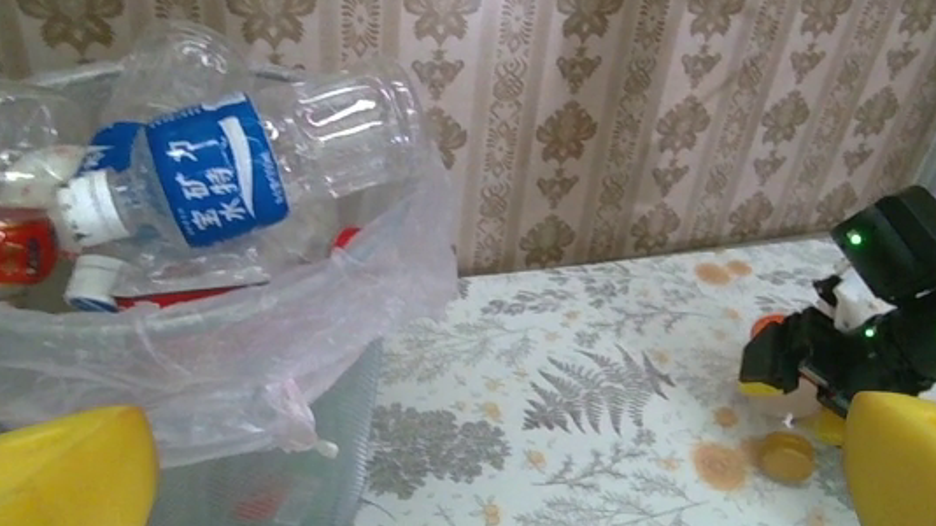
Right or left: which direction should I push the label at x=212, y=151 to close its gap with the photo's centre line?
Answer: right
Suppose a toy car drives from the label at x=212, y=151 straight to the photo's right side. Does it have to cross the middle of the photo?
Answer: yes
